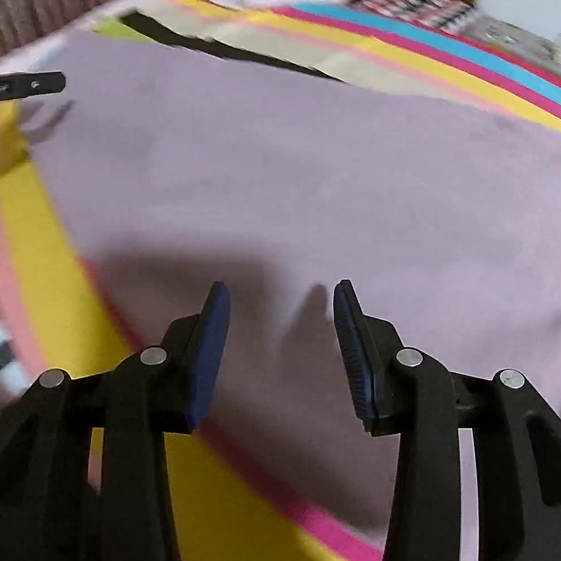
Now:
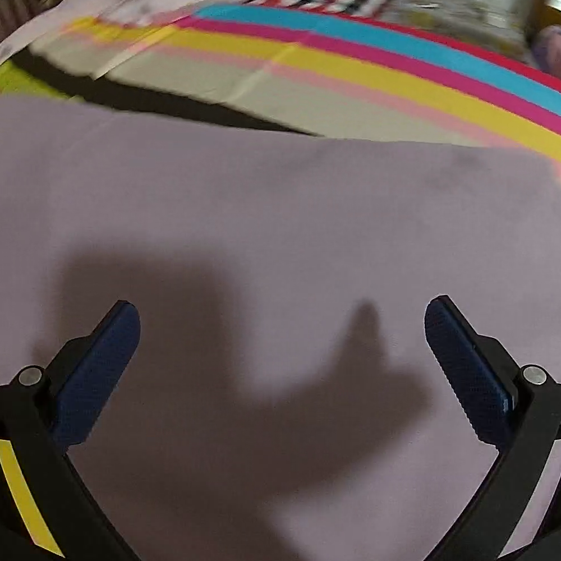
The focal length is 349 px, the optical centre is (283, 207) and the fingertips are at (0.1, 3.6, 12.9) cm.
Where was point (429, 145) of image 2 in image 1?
[479, 111]
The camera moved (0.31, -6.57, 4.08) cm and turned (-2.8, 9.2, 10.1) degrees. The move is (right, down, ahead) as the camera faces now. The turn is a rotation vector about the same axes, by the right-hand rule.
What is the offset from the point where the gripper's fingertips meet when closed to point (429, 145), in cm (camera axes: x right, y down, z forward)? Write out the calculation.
Same point in image 1: (479, 111)
Lens distortion: too large to triangulate
Estimated depth ≈ 20.0 cm
Right of the camera ≈ 9.0 cm
Down from the camera ≈ -3.8 cm
From the fingertips = (right, down, depth) - fingertips = (9.0, -3.8, 20.0) - (0.1, 3.6, 12.9) = (8.9, -7.4, 7.1) cm
Is that point where the fingertips would close? no
